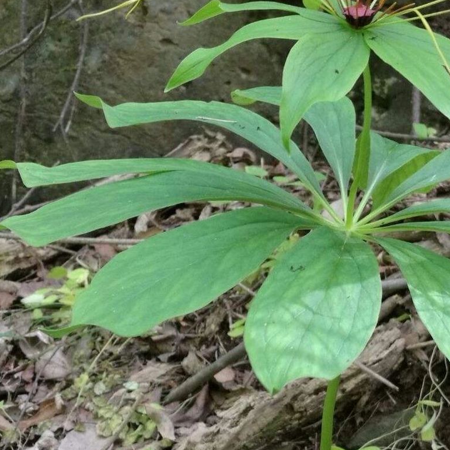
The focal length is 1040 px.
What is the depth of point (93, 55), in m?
0.917
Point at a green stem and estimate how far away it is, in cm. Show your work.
Pixel: (361, 150)
Edges: (348, 229), (369, 65)
Span in pixels = √((369 - 348)² + (229 - 65)²) = 165 px
Actual span ≈ 7.8 cm
Depth = focal length · actual span / span in pixels = 1040 · 7.8 / 165 = 49.2 cm
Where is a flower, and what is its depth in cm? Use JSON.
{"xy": [349, 38], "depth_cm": 43.8}
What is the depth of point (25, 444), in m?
0.688
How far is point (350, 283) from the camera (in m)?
0.434
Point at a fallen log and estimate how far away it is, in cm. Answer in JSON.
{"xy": [250, 433], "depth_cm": 65.2}
